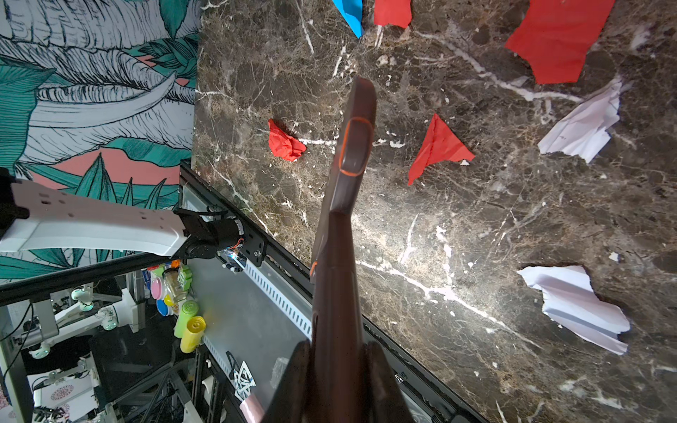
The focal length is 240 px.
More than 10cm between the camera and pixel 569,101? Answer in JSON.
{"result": true}
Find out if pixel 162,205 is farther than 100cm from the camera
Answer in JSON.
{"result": false}
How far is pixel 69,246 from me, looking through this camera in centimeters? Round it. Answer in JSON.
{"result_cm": 30}
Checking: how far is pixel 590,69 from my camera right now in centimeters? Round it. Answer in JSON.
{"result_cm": 21}
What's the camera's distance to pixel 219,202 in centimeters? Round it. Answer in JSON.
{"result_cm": 60}
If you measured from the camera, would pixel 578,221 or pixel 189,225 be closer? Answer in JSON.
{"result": "pixel 578,221"}
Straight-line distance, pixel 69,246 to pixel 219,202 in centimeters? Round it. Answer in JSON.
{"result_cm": 31}
